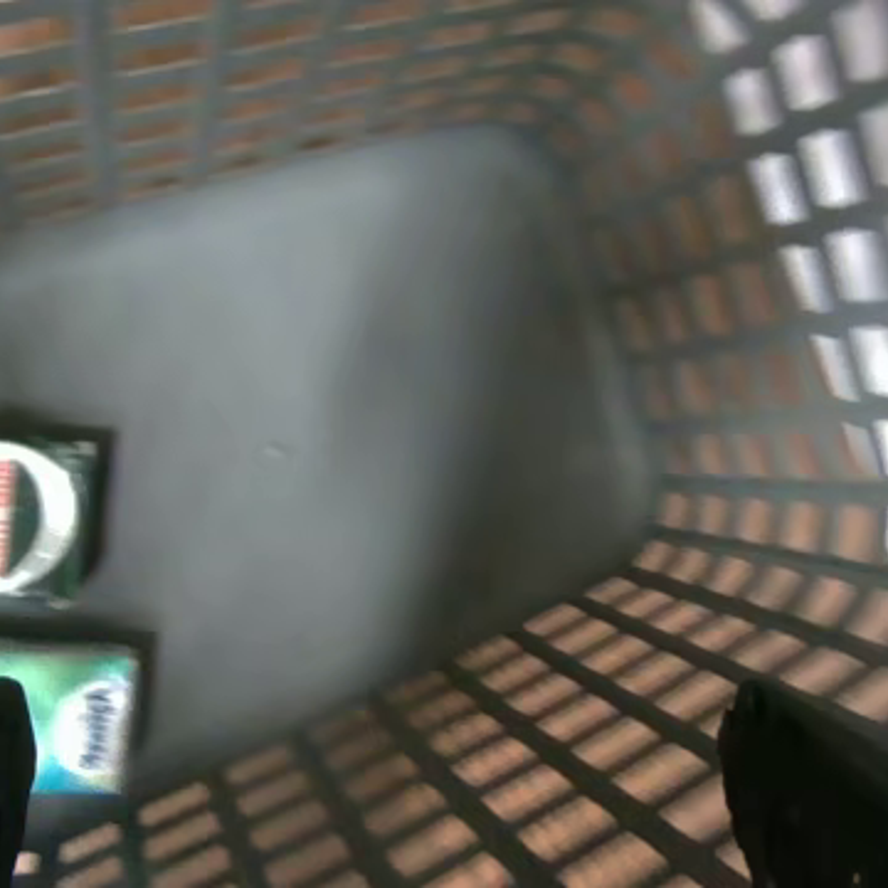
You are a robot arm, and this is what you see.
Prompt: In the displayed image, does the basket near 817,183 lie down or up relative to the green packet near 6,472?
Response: Up.

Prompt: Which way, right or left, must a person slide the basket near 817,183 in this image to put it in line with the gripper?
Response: Left.

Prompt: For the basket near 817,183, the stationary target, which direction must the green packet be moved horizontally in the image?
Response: Right.

